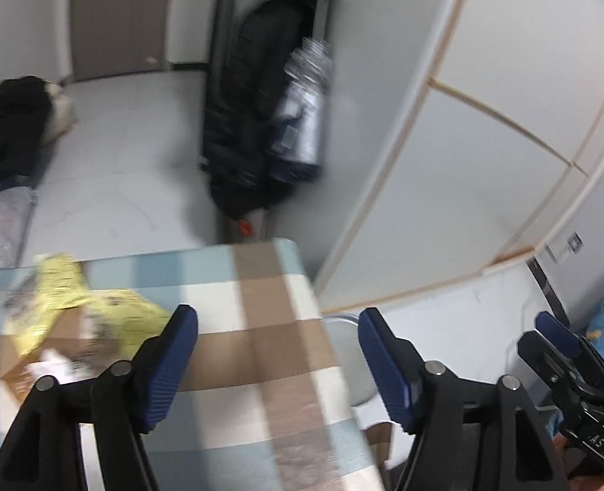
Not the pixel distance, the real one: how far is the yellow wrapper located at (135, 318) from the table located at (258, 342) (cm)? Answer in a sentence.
The actual distance between the yellow wrapper located at (135, 318) and the table located at (258, 342) is close to 13.4 cm.
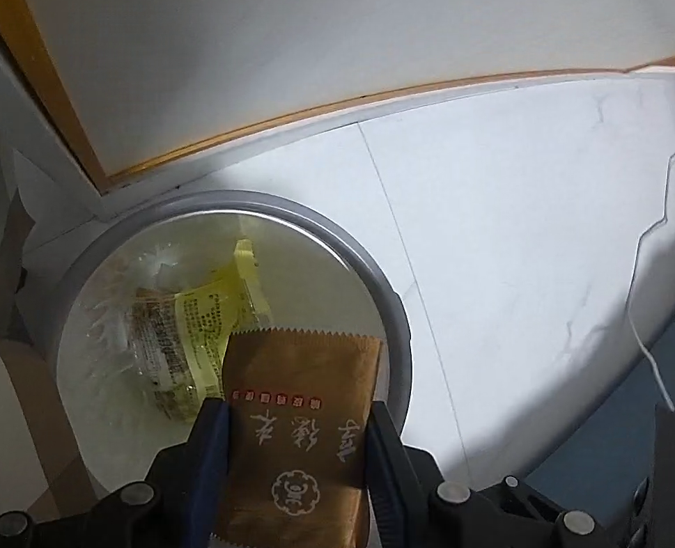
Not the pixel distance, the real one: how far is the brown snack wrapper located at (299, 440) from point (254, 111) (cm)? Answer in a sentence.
The actual distance between the brown snack wrapper located at (299, 440) and point (254, 111) is close to 24.0 cm.
